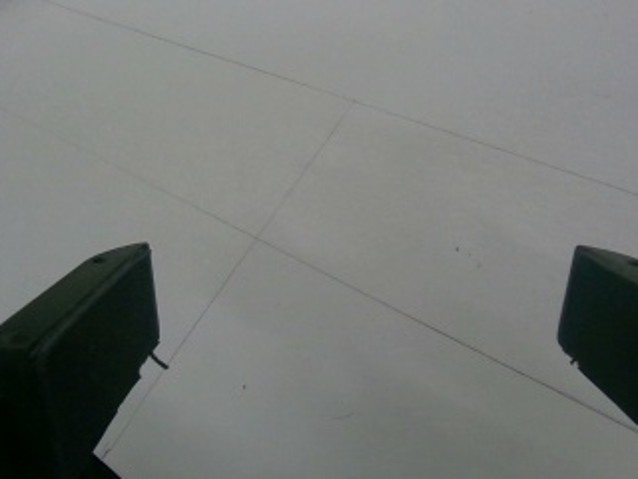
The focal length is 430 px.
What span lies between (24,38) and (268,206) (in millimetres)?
247

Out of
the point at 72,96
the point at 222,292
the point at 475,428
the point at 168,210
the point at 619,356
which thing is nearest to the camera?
the point at 619,356

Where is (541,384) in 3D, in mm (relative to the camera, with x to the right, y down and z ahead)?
(80, 52, 156)

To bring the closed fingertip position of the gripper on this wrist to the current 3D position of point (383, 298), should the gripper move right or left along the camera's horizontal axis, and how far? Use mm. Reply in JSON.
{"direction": "right", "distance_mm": 19}

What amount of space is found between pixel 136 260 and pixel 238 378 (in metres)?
0.103

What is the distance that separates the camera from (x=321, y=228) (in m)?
0.200

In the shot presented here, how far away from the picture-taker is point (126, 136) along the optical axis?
24.7 cm

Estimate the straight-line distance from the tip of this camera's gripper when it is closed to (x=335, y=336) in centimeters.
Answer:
7.2

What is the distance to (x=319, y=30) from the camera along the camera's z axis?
0.263 meters

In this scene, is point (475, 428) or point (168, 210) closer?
point (475, 428)

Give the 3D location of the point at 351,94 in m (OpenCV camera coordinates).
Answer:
(0.018, -0.079, 0.235)

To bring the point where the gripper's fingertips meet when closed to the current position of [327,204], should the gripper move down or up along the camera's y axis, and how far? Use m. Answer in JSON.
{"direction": "up", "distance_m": 0.023}

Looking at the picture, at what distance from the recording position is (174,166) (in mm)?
231

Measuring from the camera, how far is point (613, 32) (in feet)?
0.742

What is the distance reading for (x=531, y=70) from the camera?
223 mm

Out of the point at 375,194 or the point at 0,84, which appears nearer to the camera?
the point at 375,194

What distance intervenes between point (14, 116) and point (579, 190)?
322 millimetres

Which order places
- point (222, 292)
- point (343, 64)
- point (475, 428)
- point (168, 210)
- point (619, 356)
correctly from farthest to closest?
point (343, 64) > point (168, 210) > point (222, 292) > point (475, 428) > point (619, 356)

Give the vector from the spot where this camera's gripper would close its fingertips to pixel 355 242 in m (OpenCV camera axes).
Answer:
(0.008, -0.005, 0.081)

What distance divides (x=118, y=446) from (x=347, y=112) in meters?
0.186

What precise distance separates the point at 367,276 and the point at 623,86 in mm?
158

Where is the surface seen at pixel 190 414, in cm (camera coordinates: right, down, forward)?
(-5.1, 6.9, 17.1)

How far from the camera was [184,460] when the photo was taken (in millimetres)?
163

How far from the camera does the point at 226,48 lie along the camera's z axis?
0.882 ft

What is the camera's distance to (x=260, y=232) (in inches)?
8.04

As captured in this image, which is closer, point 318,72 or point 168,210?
point 168,210

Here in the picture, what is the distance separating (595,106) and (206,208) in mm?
195
